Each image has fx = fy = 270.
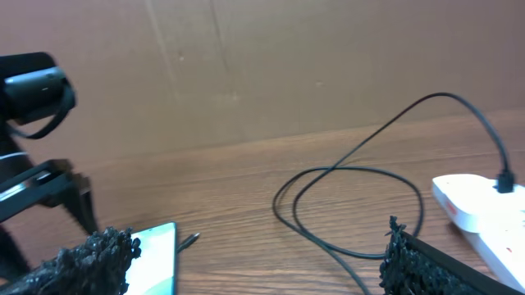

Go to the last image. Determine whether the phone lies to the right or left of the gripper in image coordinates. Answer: left
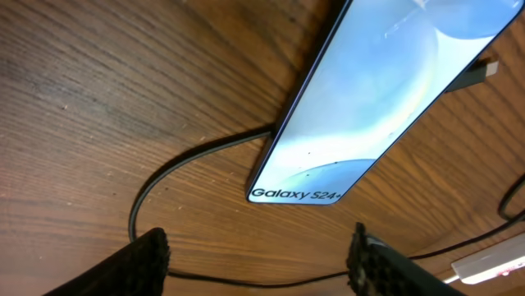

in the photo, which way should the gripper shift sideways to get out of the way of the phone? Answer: left
